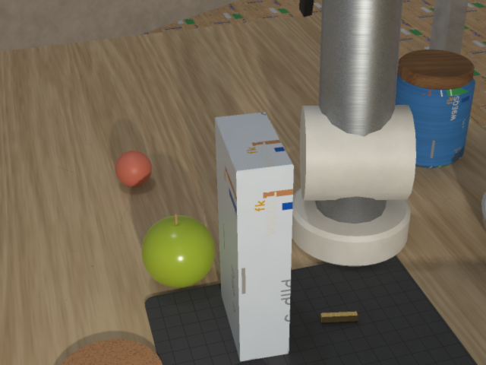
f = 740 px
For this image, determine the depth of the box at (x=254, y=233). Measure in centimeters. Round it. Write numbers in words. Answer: Fifty-three centimetres
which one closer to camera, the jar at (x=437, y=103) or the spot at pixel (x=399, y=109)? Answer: The spot at pixel (x=399, y=109)
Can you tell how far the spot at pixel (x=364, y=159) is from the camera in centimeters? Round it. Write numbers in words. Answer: Sixty-five centimetres
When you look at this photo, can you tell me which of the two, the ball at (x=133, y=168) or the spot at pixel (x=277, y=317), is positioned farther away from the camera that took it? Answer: The ball at (x=133, y=168)
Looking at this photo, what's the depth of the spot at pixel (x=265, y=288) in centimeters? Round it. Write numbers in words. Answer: Fifty-six centimetres
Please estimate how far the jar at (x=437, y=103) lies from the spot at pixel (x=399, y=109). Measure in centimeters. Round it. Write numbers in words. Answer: Fifteen centimetres
